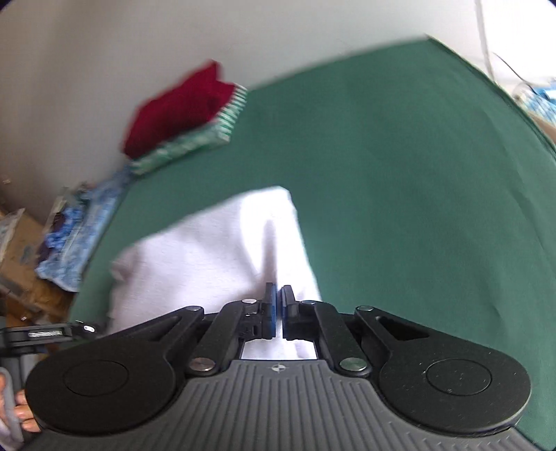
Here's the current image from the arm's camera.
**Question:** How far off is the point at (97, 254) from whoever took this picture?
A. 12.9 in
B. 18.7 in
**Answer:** B. 18.7 in

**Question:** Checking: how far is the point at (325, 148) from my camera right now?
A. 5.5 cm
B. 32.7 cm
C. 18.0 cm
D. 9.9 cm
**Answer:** B. 32.7 cm

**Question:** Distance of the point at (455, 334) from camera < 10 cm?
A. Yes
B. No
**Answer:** B. No

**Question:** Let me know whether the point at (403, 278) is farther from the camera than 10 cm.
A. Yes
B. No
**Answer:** A. Yes

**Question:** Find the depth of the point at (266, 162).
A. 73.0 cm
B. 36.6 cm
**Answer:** B. 36.6 cm

